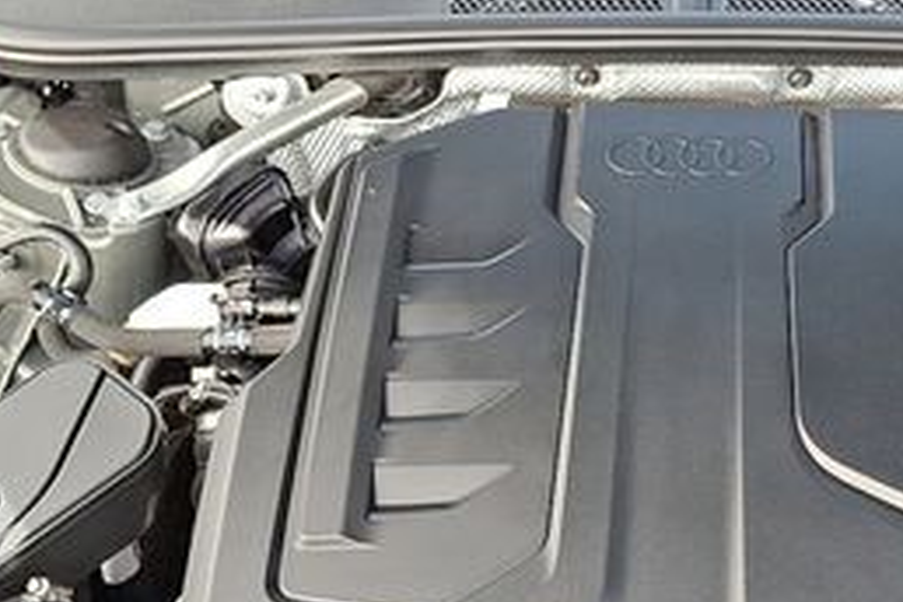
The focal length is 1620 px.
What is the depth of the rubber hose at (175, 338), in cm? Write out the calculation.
Opposite edges: (55, 327), (291, 343)
Actual span ≈ 17.2 cm
Span in the image = √((291 − 55)² + (343 − 327)²) = 237 px
Depth = focal length × actual span ÷ span in the image = 1620 × 17.2 ÷ 237 = 117.6 cm
